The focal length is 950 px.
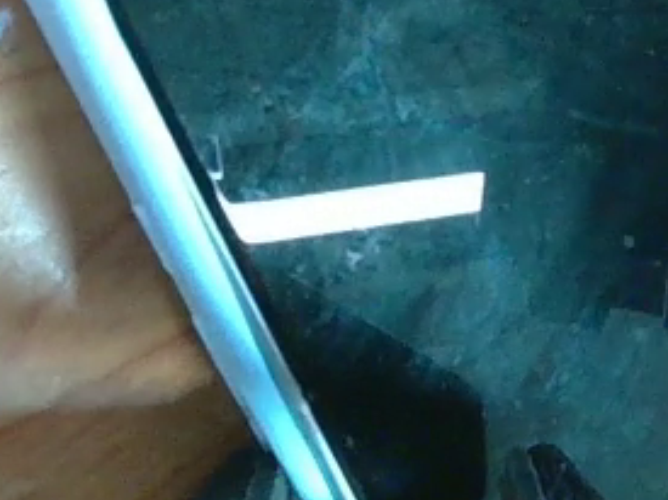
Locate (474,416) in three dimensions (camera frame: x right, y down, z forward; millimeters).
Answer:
(14, 16, 93)

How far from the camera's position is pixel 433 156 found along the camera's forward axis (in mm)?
78

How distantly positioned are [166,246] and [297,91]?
16mm

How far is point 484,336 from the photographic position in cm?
9.0

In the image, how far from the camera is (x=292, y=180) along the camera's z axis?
2.81 inches

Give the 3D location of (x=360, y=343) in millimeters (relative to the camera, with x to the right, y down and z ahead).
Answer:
(2, 8, 81)

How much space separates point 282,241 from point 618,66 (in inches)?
1.49

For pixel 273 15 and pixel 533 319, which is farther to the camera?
pixel 533 319

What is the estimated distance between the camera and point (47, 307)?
0.249ft

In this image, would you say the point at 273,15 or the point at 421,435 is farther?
the point at 421,435

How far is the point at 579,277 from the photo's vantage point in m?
0.095

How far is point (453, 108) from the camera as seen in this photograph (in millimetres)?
78

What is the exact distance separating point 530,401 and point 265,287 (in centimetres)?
3.6

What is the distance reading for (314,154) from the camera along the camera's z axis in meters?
0.072

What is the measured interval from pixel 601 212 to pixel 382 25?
3.5 centimetres

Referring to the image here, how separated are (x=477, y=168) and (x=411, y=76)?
0.012 metres

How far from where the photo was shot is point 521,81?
81 mm

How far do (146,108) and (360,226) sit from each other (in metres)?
0.021

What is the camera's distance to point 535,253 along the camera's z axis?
9.0 centimetres

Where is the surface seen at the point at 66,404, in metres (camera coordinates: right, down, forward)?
(-0.021, 0.012, 0.079)
